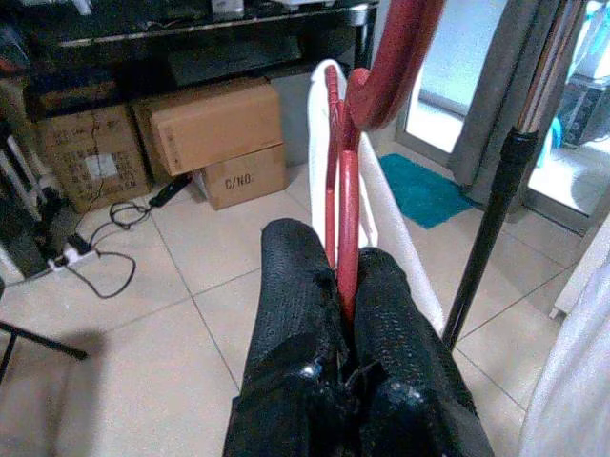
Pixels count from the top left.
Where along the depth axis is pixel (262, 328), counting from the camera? 6.7 cm
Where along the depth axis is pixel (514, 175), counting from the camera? 42.9 cm
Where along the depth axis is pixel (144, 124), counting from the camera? 138.9 cm
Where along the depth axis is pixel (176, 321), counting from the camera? 107.0 cm
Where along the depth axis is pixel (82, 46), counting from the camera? 97.4 cm
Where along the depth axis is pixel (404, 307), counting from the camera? 6.9 cm
